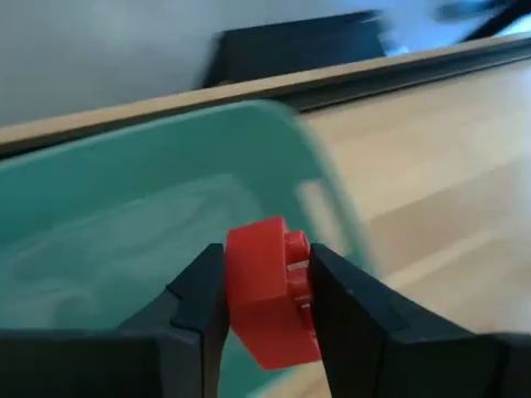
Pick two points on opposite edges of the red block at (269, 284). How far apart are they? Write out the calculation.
True size ≈ 4.3 cm
Edges: (263, 220), (278, 369)
Apparent size = sqrt((278 - 263)^2 + (369 - 220)^2) = 150 px
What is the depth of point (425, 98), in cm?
37.0
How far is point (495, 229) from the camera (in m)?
0.36
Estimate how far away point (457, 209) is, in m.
0.34
